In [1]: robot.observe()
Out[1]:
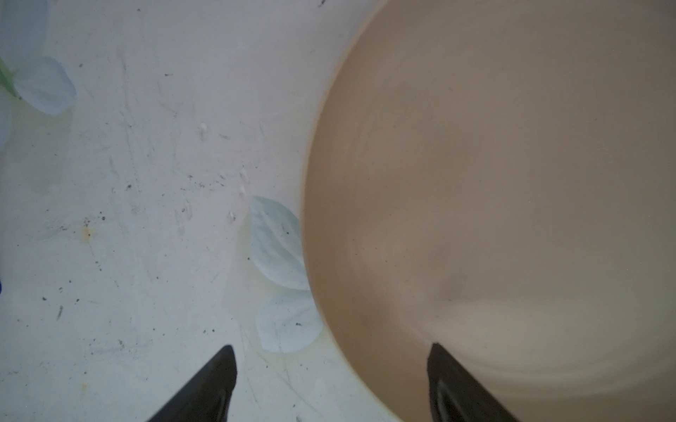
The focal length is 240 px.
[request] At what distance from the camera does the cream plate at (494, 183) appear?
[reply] Approximately 4.2 inches.
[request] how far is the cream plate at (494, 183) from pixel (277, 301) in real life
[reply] Approximately 4.8 inches.
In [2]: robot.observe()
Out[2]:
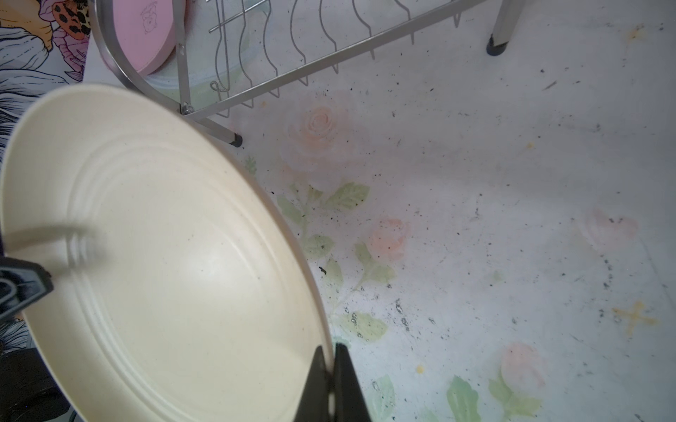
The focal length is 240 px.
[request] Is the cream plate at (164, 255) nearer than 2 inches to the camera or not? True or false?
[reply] False.
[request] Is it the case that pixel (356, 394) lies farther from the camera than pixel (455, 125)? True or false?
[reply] False.
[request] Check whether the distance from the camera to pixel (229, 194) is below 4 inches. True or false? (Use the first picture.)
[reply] False.
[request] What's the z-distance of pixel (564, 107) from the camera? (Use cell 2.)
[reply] Approximately 8.0 inches.
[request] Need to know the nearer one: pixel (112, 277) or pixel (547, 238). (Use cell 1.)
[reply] Pixel (547, 238).
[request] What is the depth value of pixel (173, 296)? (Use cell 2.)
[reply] Approximately 5.1 inches.
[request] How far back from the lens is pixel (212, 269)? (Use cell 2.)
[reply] Approximately 4.5 inches.
